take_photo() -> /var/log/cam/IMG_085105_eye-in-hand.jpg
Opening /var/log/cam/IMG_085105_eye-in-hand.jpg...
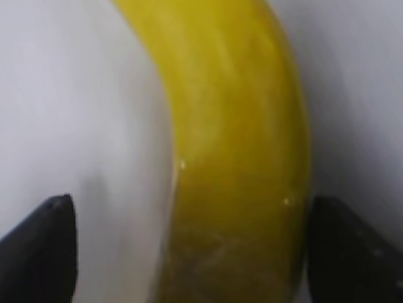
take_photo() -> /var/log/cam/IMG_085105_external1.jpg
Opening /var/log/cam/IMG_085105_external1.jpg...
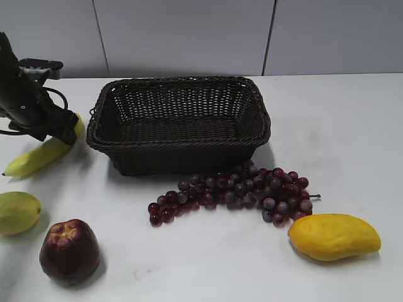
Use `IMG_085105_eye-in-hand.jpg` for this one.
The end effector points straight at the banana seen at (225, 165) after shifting 0 inches to the right and 1 inch up.
